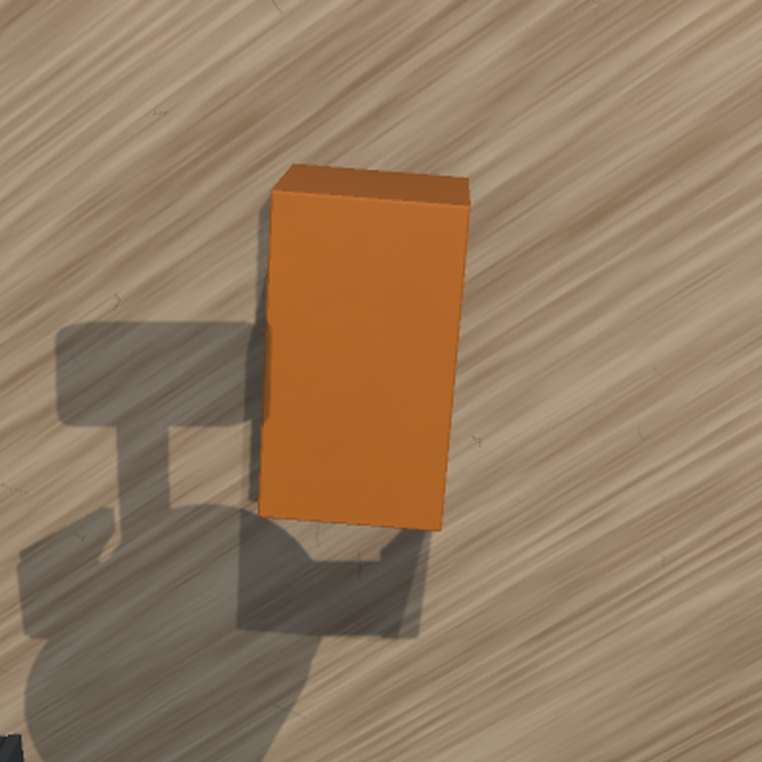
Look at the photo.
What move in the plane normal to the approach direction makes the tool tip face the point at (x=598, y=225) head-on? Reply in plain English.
Move the gripper 2.2 inches to the right and 0.5 inches up.
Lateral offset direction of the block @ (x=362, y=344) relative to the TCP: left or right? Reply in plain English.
Looks like left.
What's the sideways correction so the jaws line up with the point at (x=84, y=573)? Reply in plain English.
4.8 inches to the left, roughly.
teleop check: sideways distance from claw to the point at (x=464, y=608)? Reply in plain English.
Around 0.6 inches to the right.
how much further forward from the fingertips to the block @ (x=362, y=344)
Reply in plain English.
7.8 inches forward.
